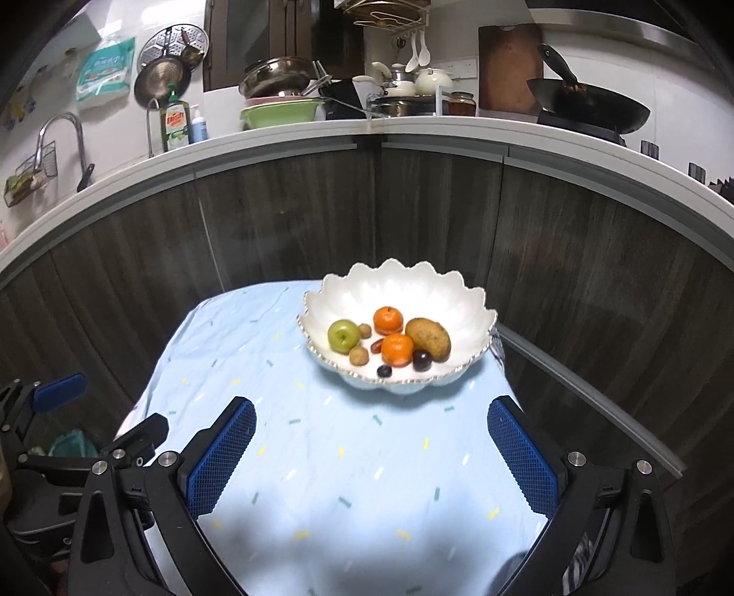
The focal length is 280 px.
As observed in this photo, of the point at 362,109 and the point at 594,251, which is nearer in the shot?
the point at 594,251

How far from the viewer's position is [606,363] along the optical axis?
1.139 feet

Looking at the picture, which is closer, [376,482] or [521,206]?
[376,482]

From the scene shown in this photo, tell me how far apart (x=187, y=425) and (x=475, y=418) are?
0.380 m

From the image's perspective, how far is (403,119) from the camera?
498 millimetres

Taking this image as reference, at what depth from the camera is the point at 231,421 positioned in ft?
0.288

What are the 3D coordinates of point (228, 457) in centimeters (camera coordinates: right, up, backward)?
(-5.1, -5.1, -8.2)

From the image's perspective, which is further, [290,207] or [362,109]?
[362,109]

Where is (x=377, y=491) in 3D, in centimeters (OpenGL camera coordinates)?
(0.7, -18.2, -25.4)

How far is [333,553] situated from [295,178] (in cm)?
68.4

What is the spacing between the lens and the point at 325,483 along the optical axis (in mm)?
261

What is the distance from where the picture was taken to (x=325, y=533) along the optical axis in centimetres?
21.3

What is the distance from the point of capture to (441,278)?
485mm

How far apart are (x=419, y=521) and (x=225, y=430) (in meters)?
0.236

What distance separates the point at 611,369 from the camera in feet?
1.114

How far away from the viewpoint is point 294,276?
28.24 inches

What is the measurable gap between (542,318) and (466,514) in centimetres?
36.5
